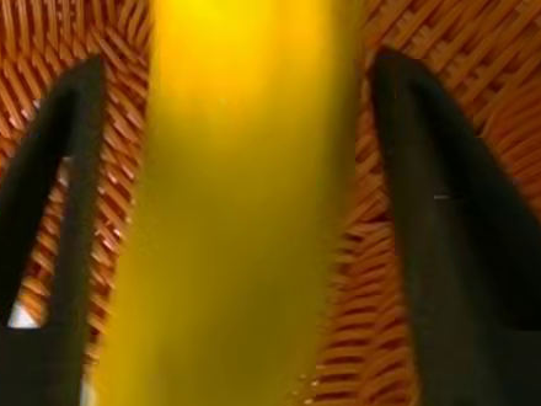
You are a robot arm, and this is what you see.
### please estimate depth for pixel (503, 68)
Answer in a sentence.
The depth at pixel (503, 68) is 21.4cm.

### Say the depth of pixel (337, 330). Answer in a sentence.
The camera is separated from pixel (337, 330) by 23.3cm.

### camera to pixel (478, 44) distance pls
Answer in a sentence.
Measured from the camera, pixel (478, 44) is 21.3cm away.

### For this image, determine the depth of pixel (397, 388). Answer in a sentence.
The camera sees pixel (397, 388) at a depth of 20.4cm.

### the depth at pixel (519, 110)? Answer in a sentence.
The camera is separated from pixel (519, 110) by 20.7cm.

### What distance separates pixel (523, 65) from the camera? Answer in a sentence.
As far as I can tell, pixel (523, 65) is 21.0cm from the camera.

